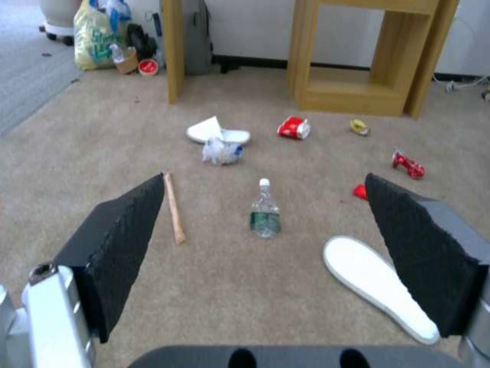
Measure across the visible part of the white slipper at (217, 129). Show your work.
Actual size ≈ 22.8 cm
Edge pixels: (187, 129), (242, 130)
Apparent size = √((242 - 187)² + (130 - 129)²) = 55 px
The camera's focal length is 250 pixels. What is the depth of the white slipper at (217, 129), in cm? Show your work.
Depth = focal length · actual size / apparent size = 250 · 22.8 / 55 = 103.6 cm
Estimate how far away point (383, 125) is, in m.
1.264
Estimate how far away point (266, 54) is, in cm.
179.7
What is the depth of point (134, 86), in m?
1.384
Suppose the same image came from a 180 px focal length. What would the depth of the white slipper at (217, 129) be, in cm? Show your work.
Depth = focal length · actual size / apparent size = 180 · 22.8 / 55 = 74.6 cm
